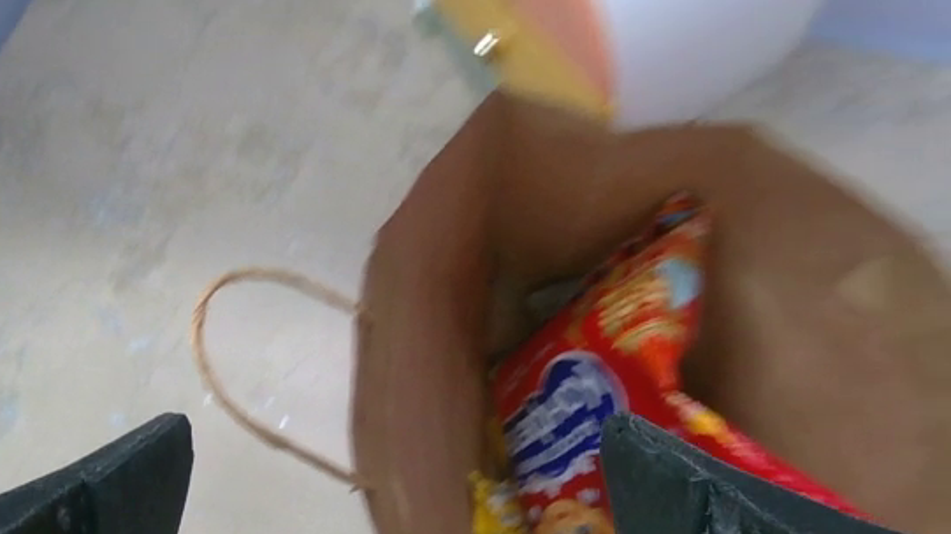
<question>The large red crisp packet located at <605, 357> within 13 centimetres of the fingers' ends? Write 1 for yes and 0 for no.</question>
<answer>0</answer>
<question>How far laterally do the gripper fingers have to travel to be aligned with the paper bag located at <820, 353>? A rough figure will do. Answer in a sentence.</question>
<answer>That's 22 centimetres right.</answer>
<question>Would a 30 centimetres advance of the TCP along its approach vector fall short of the paper bag located at <820, 353>? Write 1 for yes and 0 for no.</question>
<answer>0</answer>
